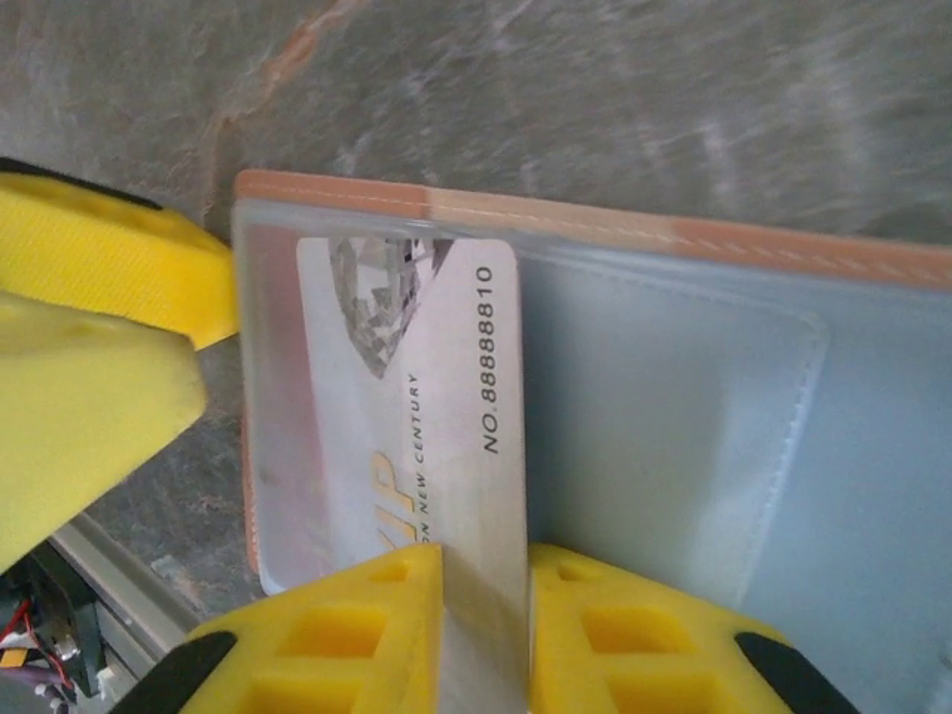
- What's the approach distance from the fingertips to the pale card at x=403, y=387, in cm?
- 1.1 cm
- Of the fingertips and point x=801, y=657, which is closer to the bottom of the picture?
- Point x=801, y=657
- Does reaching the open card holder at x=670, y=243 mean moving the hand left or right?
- Right
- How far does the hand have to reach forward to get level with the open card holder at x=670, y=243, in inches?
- 0.3 in
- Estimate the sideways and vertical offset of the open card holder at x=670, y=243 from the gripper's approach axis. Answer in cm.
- Right: 2.5 cm, up: 5.2 cm
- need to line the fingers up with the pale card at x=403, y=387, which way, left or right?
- Left
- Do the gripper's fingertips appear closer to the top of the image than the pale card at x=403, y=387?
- No
